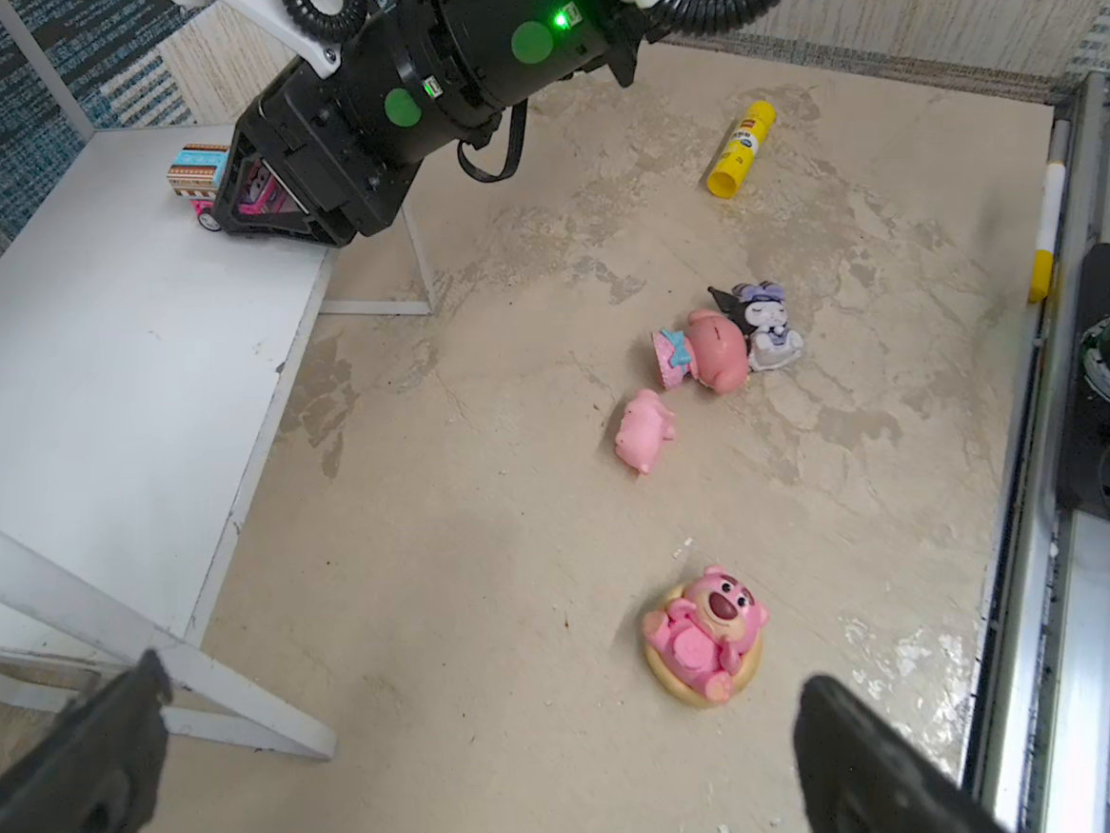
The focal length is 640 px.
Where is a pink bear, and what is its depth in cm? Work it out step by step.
Position in the image: (705, 634)
Edge pixels: (659, 682), (756, 597)
Size in pixels = √((756 − 659)² + (682 − 597)²) = 129 px
Real size ≈ 6.3 cm
Depth = focal length × real size / size in pixels = 640 × 6.3 / 129 = 31.3 cm
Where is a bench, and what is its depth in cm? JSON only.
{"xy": [118, 347], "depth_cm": 30.3}
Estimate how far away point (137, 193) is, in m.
0.37
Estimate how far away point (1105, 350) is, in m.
0.37
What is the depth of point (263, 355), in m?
0.29
